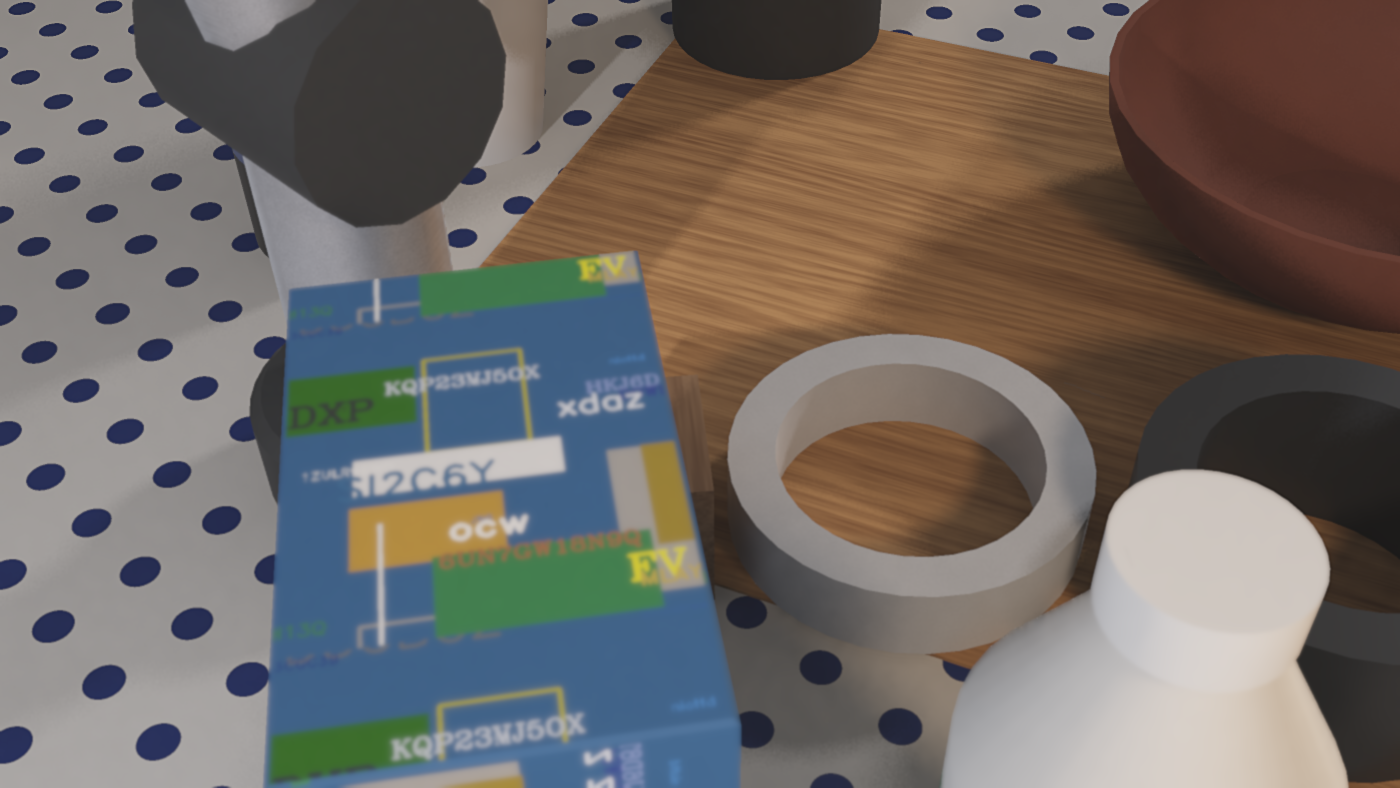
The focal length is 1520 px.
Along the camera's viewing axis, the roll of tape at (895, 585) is thirty-nine centimetres out.
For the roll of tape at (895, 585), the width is ten centimetres.
